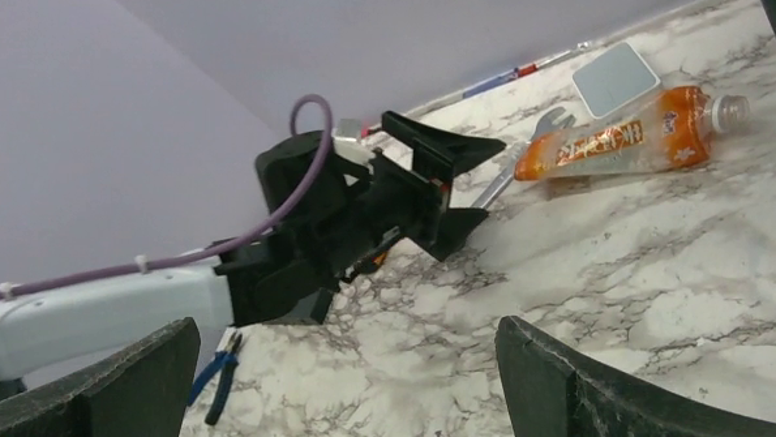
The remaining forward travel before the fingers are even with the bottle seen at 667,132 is 28.9 centimeters.
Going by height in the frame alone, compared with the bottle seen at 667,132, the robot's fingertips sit lower.
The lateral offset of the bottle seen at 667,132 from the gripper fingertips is 27.2 centimeters to the right.
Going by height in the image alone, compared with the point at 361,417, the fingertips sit higher.
